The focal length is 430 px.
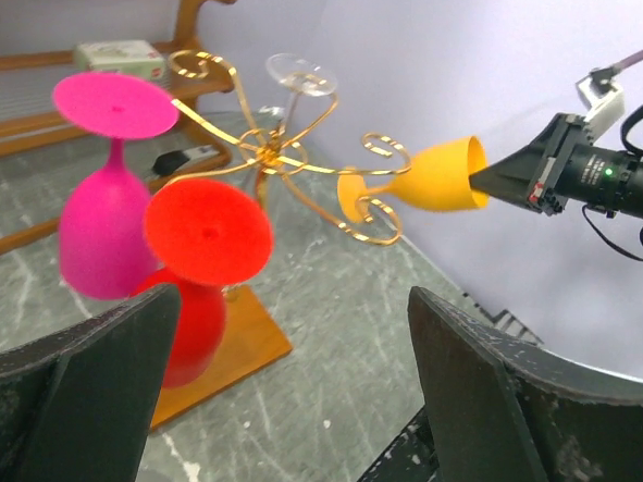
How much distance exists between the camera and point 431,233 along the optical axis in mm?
924

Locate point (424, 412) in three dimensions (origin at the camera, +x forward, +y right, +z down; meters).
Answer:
(0.616, 0.149, 0.248)

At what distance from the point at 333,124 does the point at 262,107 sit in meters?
0.188

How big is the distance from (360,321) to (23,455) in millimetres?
641

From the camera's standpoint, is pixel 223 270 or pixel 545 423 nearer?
pixel 545 423

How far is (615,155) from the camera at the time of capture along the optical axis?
0.418m

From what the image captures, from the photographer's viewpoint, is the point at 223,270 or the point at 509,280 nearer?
the point at 223,270

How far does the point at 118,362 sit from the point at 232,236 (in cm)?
15.2

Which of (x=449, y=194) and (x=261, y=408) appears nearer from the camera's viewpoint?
(x=449, y=194)

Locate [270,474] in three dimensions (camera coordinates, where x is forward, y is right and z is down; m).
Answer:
(0.479, -0.058, 0.266)

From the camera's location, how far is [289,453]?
1.652ft

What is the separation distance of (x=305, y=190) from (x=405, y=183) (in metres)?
0.397

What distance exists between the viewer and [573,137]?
434 mm

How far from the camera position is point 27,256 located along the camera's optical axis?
53.8cm

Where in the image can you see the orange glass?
(424,181)

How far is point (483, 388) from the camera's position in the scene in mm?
87

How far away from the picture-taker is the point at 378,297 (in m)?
0.748

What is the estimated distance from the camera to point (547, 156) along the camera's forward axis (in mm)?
448
